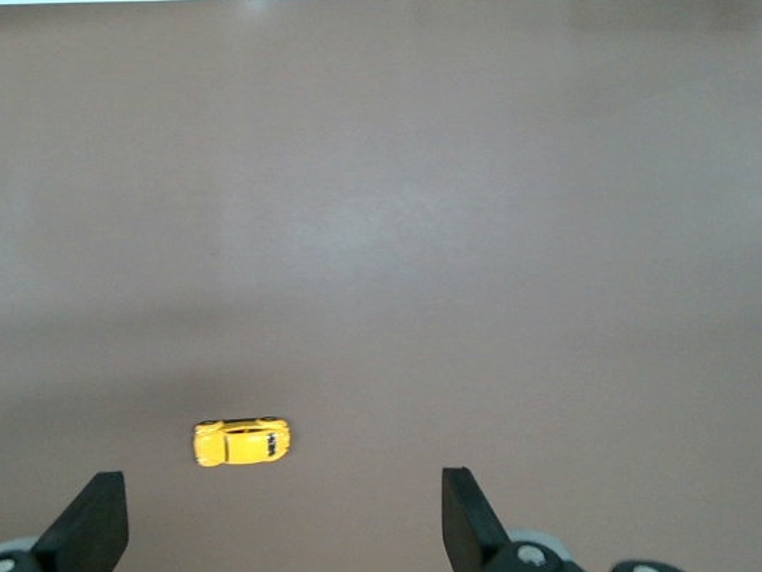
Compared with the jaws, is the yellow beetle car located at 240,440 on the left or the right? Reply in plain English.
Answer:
Compared with the jaws, the yellow beetle car located at 240,440 is off to the left.
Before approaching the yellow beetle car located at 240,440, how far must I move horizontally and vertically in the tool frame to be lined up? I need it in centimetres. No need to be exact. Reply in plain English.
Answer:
The sideways and vertical offset from the gripper's axis to the yellow beetle car located at 240,440 is 7 cm to the left and 16 cm down.
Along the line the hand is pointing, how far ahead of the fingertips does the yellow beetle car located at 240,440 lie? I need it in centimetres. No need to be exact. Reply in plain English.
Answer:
Projected onto the approach axis, the distance from the fingertips to the yellow beetle car located at 240,440 comes to 41 cm.
